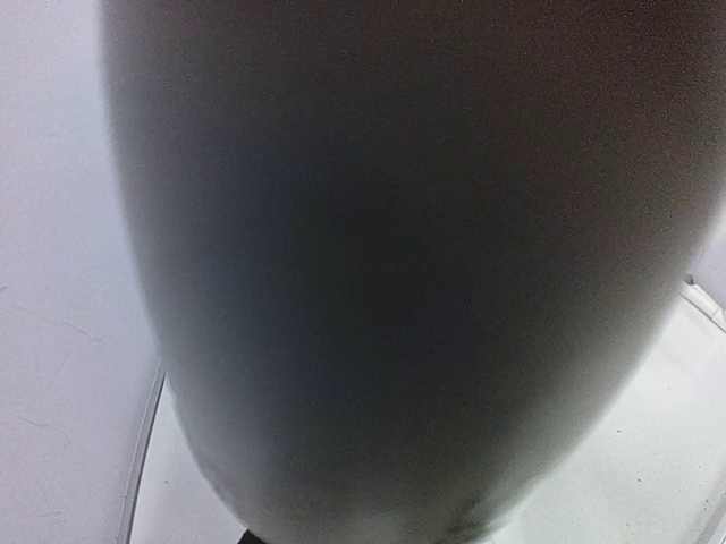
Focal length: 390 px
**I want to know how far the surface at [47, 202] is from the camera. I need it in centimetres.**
24.0 centimetres.

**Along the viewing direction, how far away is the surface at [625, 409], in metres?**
0.397 metres.

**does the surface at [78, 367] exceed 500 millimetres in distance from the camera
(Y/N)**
N.

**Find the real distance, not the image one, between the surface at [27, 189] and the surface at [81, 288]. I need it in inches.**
4.4 inches.

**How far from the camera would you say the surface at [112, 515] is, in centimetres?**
27.3 centimetres.

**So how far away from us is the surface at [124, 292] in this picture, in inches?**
15.1 inches.

